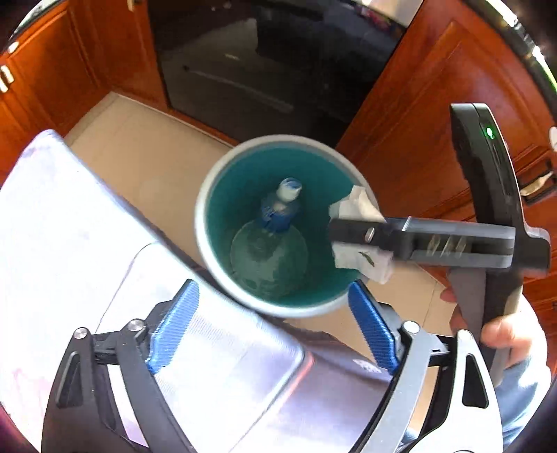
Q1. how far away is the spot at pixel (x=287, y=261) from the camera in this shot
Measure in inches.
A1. 18.8 inches

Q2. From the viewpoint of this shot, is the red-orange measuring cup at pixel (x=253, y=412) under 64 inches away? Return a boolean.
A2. no red-orange measuring cup in this image

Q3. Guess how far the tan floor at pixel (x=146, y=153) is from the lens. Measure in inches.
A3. 27.2 inches

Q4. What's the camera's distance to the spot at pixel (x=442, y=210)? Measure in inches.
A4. 15.7 inches

